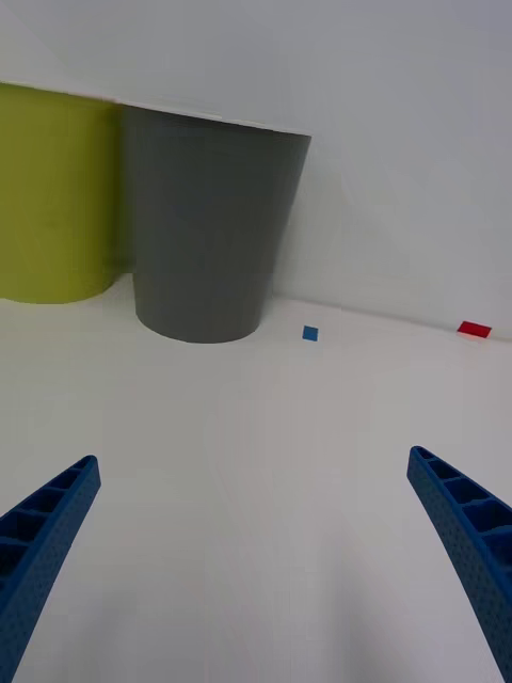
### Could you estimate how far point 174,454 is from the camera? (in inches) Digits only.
12.5

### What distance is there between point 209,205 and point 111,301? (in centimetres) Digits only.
21.5

